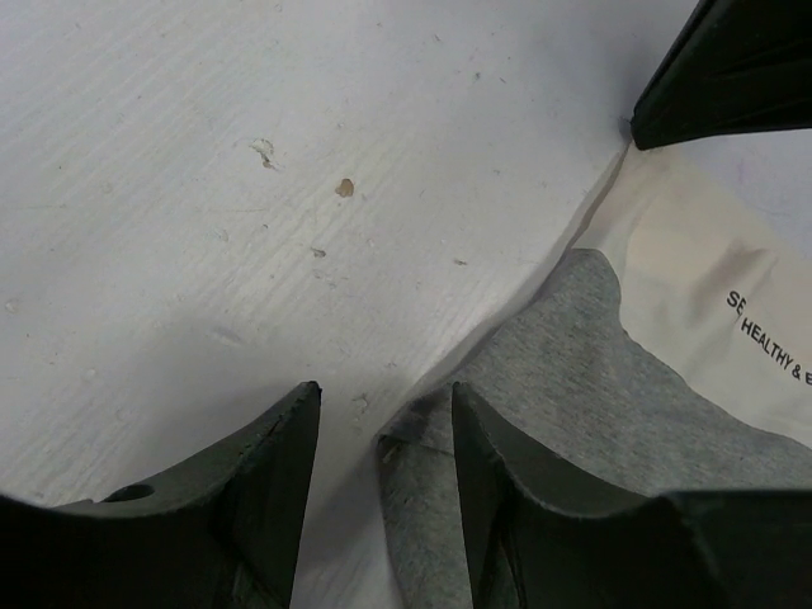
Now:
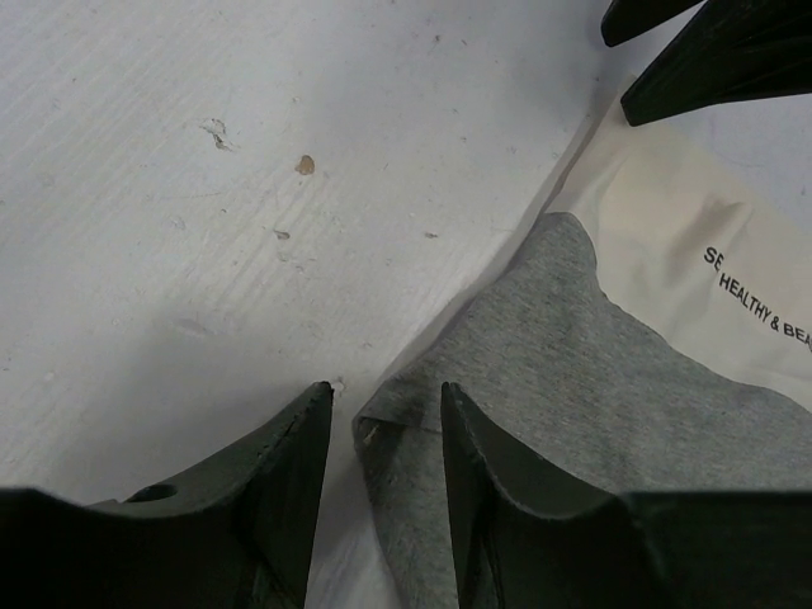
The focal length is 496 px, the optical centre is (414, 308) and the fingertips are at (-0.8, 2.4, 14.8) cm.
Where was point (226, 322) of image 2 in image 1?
[259, 333]
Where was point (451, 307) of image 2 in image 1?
[475, 334]
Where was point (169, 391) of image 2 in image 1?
[201, 396]
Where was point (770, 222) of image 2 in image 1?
[795, 270]
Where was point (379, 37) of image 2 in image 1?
[423, 71]
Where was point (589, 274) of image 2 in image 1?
[613, 311]
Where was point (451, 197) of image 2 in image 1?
[481, 227]
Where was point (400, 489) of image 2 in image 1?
[415, 509]
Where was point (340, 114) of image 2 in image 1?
[381, 142]
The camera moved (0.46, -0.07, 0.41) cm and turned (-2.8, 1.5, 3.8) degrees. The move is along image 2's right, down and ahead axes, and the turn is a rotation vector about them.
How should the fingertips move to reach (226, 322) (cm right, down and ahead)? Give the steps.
Match in image 1: (259, 333)
Lens distortion: small
Without the rotation = (259, 333) rotated by (2.8, -1.5, -3.8) degrees = (246, 320)
Disparity in x = 246 - 226 = 20 px
Pixels from centre = 246 - 414 = -168 px
Depth = (focal length * move right - pixels from centre * move ahead) / disparity = (496 * 0.46 - (-168) * 0.41) / 20 = (228.16 - (-68.88)) / 20 = 297.04 / 20 = 14.9 cm
Right of the camera = (x - centre x) * depth / focal length = (226 - 414) * 14.9 / 496 = -5.6 cm
Down from the camera = (y - centre y) * depth / focal length = (322 - 308) * 14.9 / 496 = 0.4 cm
Offset = (right, down, depth) - fingertips = (-5.6, 0.4, 14.9) - (-0.8, 2.4, 14.8) = (-4.8, -2.0, 0.1) cm
Between the fingers? no
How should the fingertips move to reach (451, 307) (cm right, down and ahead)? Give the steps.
Match in image 1: (475, 334)
Lens distortion: small
Without the rotation = (475, 334) rotated by (2.8, -1.5, -3.8) degrees = (463, 306)
Disparity in x = 463 - 451 = 12 px
Pixels from centre = 463 - 414 = 49 px
Depth = (focal length * move right - pixels from centre * move ahead) / disparity = (496 * 0.46 - 49 * 0.41) / 12 = (228.16 - 20.09) / 12 = 208.07 / 12 = 17.3 cm
Right of the camera = (x - centre x) * depth / focal length = (451 - 414) * 17.3 / 496 = 1.3 cm
Down from the camera = (y - centre y) * depth / focal length = (307 - 308) * 17.3 / 496 = 0.0 cm
Offset = (right, down, depth) - fingertips = (1.3, 0.0, 17.3) - (-0.8, 2.4, 14.8) = (2.1, -2.4, 2.5) cm
Between the fingers? no
